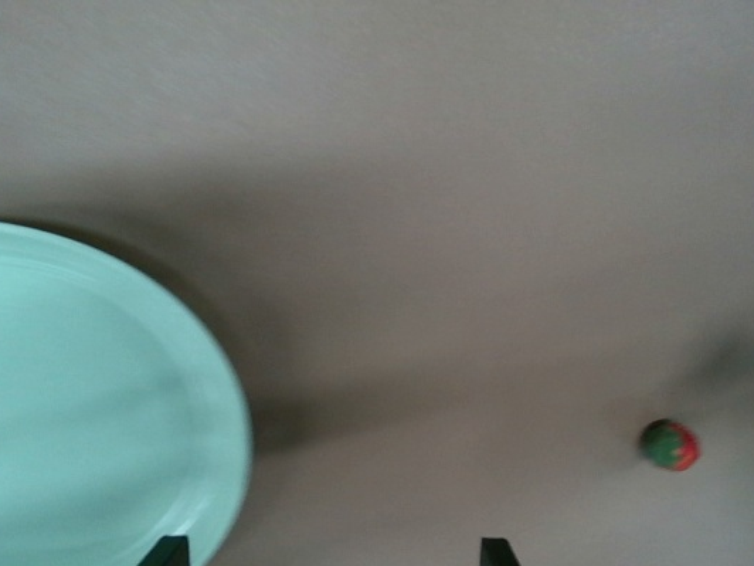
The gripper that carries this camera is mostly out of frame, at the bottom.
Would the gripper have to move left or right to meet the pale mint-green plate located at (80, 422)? left
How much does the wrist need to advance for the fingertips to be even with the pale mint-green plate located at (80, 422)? 8.0 centimetres
